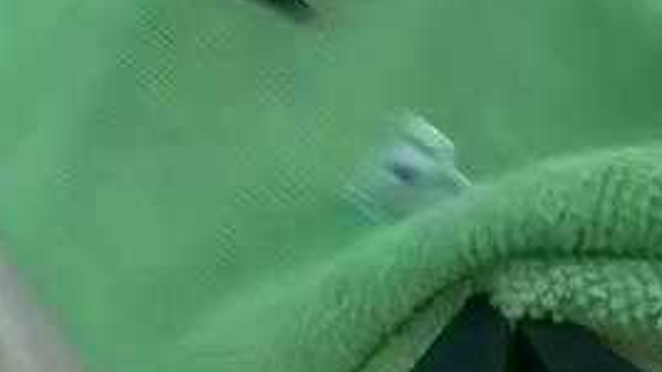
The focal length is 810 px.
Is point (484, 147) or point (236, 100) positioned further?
point (236, 100)

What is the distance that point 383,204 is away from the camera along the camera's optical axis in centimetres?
17.0

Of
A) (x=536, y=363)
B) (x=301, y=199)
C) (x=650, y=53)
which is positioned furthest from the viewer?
(x=301, y=199)

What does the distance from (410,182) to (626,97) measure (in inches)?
1.86

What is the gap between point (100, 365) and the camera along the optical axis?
0.209 m

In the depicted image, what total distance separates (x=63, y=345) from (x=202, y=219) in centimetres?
5.9

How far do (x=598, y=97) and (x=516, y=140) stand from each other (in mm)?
18

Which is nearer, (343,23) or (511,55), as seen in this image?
(511,55)

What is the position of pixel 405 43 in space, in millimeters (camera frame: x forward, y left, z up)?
(177, -17, 31)

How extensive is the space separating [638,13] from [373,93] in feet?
0.195

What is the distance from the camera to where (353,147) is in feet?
0.584

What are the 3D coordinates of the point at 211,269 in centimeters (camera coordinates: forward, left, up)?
(19.1, 2.7, -1.9)

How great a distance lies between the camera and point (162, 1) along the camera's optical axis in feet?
0.712

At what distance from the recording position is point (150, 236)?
8.04 inches

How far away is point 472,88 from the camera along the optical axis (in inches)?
6.52

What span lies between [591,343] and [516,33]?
9.2cm

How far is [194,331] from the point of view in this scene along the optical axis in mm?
190

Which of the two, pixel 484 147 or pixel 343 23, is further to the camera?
pixel 343 23

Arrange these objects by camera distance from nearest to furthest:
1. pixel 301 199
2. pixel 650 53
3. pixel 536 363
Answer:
pixel 536 363
pixel 650 53
pixel 301 199

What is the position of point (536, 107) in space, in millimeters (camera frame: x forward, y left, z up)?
(156, -41, 16)

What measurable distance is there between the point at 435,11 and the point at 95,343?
11.7cm

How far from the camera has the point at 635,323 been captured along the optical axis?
10.0cm

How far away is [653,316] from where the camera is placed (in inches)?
3.90
